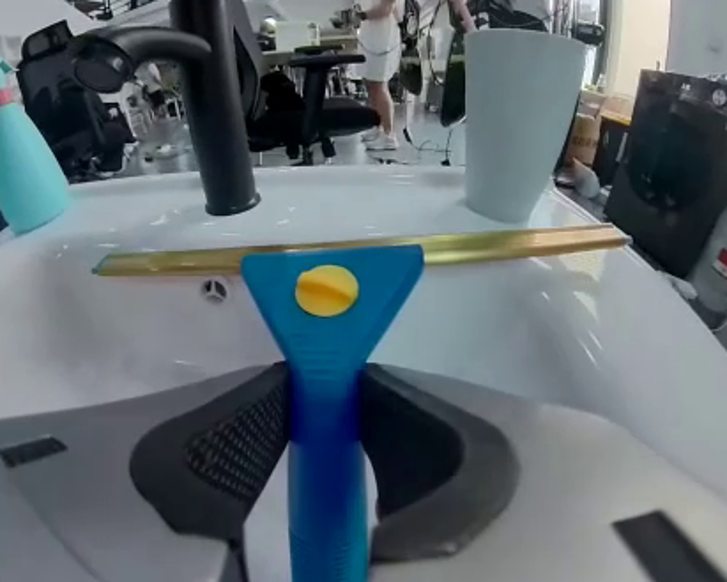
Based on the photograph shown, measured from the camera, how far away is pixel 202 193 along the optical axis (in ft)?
0.650

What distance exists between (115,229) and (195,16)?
6.95 inches

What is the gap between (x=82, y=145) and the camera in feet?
2.352

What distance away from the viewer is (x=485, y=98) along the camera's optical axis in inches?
5.15

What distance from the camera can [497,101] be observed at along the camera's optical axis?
12.6cm

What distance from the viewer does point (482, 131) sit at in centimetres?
15.0

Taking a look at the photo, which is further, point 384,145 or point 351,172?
point 384,145

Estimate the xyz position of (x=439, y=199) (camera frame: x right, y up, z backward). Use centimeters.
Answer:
(6.3, 7.2, -20.7)

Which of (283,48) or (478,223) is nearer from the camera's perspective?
(478,223)

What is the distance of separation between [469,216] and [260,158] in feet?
6.240

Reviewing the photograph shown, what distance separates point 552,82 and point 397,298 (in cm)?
14.4

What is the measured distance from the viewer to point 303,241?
16.7 cm

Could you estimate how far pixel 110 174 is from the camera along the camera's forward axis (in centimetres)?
155.8

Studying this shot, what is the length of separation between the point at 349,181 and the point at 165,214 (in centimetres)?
16.0

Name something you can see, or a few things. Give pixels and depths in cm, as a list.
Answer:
- squeegee (331, 298): 11.3 cm

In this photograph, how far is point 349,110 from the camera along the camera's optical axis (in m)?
0.769

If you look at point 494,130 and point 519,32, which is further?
point 494,130

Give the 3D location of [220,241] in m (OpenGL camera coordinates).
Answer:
(-0.096, 0.031, -0.162)
